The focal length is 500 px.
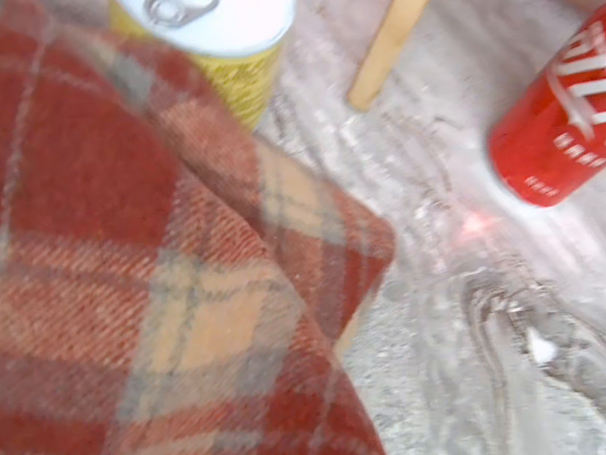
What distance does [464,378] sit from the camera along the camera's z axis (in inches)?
9.67

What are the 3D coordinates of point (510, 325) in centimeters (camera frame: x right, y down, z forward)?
(11.9, 5.2, 26.6)

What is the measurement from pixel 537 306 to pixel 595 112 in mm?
107

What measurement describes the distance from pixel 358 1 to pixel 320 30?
43 millimetres

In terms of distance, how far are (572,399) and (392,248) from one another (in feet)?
0.436

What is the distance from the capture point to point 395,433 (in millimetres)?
225

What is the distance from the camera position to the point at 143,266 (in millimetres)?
151

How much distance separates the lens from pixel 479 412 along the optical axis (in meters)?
0.239

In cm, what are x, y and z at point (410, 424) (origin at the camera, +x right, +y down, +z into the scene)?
(5.2, 8.9, 22.9)

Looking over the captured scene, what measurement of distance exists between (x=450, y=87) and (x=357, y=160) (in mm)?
100

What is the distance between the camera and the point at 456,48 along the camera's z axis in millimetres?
356

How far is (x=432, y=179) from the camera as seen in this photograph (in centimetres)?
29.7

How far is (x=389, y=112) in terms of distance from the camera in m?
0.310

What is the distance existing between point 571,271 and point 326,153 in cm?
17.1

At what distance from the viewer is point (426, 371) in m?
0.242

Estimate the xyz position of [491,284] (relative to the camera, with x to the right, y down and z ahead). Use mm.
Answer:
(110, 31, 275)

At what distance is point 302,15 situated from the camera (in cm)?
32.4
